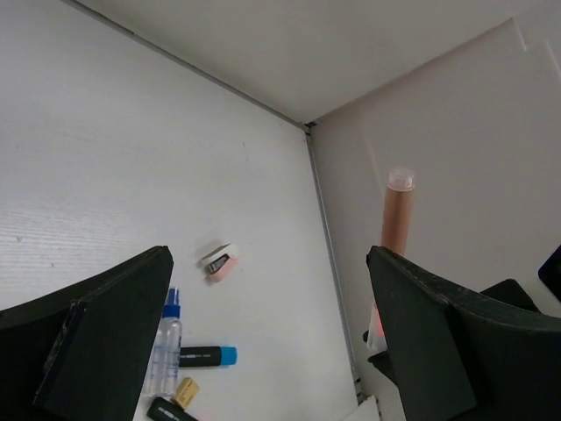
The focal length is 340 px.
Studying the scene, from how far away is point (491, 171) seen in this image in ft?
2.32

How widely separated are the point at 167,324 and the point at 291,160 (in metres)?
0.52

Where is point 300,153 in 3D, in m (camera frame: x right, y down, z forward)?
(0.044, -0.158, 0.884)

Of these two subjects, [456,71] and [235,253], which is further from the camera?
[456,71]

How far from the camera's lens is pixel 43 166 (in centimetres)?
38.3

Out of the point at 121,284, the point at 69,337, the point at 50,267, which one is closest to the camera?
the point at 69,337

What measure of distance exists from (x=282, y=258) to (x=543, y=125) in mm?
568

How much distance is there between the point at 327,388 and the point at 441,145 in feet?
1.91

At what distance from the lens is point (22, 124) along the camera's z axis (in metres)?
0.38

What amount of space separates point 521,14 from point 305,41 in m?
0.45

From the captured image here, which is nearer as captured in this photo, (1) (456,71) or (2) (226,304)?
(2) (226,304)

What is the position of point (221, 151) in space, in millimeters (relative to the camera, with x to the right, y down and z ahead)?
(-115, -119, 638)

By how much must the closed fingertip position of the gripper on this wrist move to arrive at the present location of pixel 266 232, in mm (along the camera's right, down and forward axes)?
(-26, 18, 531)

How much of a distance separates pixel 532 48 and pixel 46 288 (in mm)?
907

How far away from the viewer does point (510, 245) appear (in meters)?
0.68

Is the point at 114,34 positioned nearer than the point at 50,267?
No

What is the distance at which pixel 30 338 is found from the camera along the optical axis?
68 millimetres

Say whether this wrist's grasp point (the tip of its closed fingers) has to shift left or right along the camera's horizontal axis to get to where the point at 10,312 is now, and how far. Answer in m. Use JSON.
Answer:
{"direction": "left", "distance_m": 0.057}

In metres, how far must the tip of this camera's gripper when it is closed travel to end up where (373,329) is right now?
0.09

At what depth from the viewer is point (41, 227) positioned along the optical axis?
14.35 inches

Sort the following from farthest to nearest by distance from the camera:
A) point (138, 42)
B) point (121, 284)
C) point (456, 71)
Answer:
point (456, 71) → point (138, 42) → point (121, 284)

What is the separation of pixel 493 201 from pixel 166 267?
737 millimetres

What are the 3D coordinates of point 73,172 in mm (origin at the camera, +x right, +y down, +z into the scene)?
(-252, -52, 408)

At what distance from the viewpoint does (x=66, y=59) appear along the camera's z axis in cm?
44.1

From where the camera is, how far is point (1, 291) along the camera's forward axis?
0.32 m

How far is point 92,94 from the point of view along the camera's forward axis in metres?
0.46

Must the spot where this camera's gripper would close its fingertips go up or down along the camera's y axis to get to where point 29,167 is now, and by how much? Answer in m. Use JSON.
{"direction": "up", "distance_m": 0.068}
